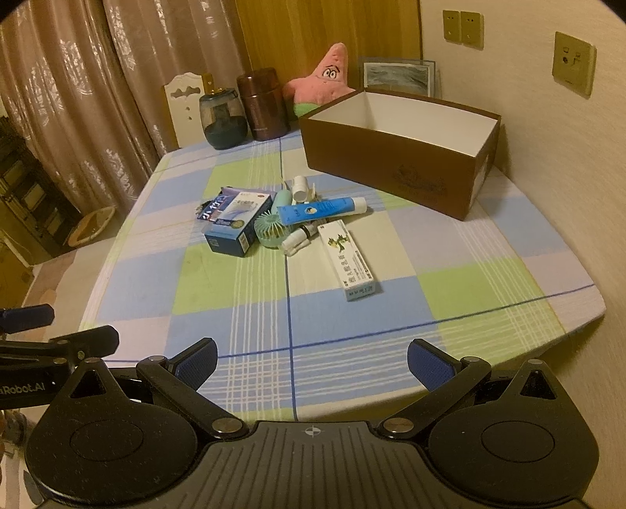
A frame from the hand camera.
### quick q: the surface at (300,47) under 1000 mm from the cam? Answer yes or no.
Yes.

### Is the surface at (102,248) nearer to the camera than the surface at (87,194), or the other way round? Answer in a sentence.
It's the surface at (102,248).

### How distant is the surface at (451,165) from the surface at (102,248) in millimeters? A rough figure will do. Tell me briefly.
~1268 mm

### What's the depth to the surface at (196,231) in millimeters? A rough figure will do. Tell me briefly.
513 mm, roughly.

### Quick one: depth of the surface at (328,257) in millimeters? A rough figure will do. Answer in a sentence.
The depth is 420 mm.

### I need the actual distance from the surface at (196,231) to the surface at (300,47), not the on-screen one. (in millimeters) A rough figure will do. Tell me briefly.
579 mm or so.

### What's the distance from my viewpoint to the surface at (451,165) in millimeters? A rough figure will do. Answer in a sentence.
It's roughly 368 mm from the lens.

